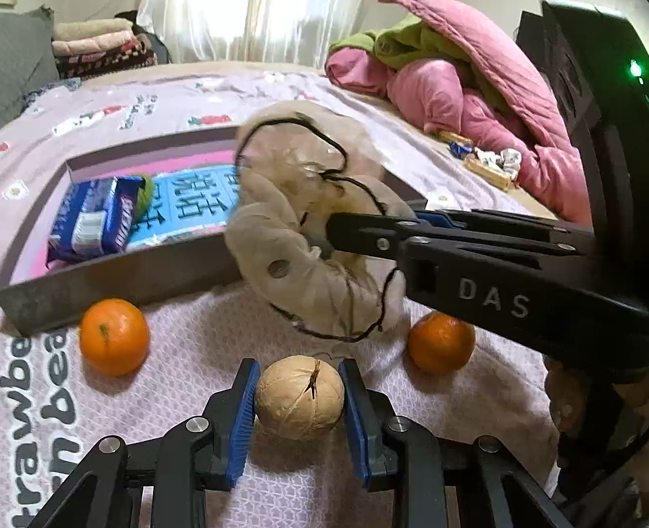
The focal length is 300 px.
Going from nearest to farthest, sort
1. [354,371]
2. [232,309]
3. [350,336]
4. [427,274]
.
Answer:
[427,274], [354,371], [350,336], [232,309]

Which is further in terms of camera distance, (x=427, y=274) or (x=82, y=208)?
(x=82, y=208)

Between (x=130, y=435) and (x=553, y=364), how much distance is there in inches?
7.09

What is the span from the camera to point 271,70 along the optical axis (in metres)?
1.06

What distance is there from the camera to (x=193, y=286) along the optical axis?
159mm

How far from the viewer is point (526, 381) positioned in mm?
152

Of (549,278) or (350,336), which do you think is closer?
(549,278)

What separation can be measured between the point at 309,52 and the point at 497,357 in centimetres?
315.5

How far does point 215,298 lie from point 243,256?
0.06 m

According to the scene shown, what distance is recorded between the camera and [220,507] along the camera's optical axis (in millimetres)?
81

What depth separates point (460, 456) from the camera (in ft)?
0.21

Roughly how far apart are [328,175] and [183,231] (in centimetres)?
12.3

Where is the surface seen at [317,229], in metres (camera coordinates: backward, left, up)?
(-0.138, 0.003, 0.016)

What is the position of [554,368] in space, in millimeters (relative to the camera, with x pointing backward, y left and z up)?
(-89, -94, -39)

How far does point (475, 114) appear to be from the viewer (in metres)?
0.57

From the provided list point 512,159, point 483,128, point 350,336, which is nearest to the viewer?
point 350,336

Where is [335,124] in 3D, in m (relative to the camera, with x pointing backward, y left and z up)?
(-0.119, -0.005, 0.060)

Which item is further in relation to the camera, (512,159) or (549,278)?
(512,159)

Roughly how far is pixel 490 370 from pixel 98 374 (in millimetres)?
220

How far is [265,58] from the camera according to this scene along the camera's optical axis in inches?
89.88

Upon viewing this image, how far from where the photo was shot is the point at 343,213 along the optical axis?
136 mm

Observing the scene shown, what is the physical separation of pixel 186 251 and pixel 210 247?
1.3 cm

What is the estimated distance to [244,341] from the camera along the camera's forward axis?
145 mm
